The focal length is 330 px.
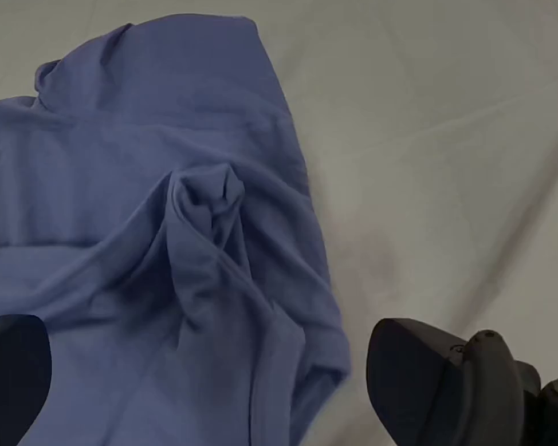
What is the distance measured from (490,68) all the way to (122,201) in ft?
1.087

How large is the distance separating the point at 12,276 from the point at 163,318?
10.9 cm

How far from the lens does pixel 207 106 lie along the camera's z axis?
200 millimetres

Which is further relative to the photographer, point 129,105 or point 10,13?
point 10,13

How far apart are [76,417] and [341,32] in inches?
13.77

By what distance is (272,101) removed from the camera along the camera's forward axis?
205 mm

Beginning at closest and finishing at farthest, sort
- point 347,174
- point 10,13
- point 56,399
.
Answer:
point 56,399 < point 347,174 < point 10,13

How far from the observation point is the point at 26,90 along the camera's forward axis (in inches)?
9.36

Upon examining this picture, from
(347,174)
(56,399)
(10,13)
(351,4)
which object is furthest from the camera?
(10,13)

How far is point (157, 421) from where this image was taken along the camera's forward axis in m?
0.139

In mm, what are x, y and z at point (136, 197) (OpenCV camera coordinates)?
(-88, -14, 187)

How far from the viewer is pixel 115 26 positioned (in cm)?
27.8

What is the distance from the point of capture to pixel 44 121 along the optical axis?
203mm

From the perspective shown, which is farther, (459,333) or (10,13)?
(10,13)

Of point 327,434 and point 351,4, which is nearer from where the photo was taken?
point 327,434

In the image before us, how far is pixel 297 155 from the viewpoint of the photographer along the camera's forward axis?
0.656 feet

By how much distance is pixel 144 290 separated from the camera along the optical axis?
0.165 metres

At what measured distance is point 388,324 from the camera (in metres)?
0.097

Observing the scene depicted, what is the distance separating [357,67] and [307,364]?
0.219m

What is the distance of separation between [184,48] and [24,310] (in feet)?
0.693

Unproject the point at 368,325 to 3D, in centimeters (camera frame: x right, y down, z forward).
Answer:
(4.8, 5.5, 16.7)

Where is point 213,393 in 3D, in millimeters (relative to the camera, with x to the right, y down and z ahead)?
(-28, 85, 146)

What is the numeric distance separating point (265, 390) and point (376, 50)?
0.267 metres
